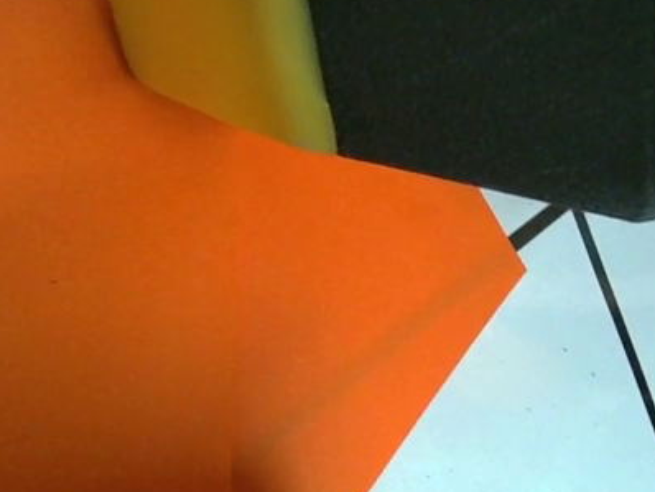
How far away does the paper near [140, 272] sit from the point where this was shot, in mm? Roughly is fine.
90 millimetres
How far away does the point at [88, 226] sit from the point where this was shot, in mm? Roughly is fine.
87 millimetres
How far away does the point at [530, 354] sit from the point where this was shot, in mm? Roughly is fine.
134 millimetres
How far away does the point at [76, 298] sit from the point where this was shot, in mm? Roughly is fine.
85 millimetres
